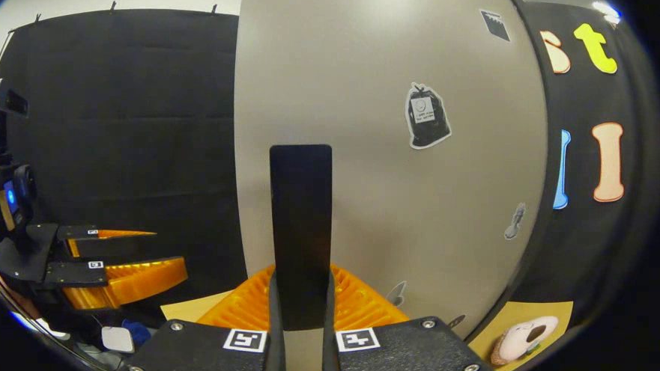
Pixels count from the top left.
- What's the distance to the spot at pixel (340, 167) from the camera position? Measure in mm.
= 151
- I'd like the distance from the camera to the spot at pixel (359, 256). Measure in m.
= 0.16
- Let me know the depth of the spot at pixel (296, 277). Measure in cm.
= 12
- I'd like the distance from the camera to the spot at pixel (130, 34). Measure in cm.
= 31
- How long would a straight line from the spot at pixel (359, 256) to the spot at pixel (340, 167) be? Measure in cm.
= 7
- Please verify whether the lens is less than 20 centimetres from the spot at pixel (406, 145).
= yes
